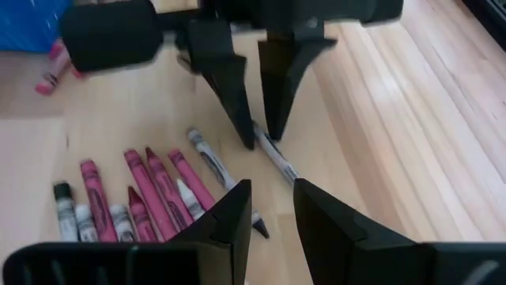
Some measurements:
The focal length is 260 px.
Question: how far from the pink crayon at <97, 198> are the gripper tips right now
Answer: About 4.4 inches.

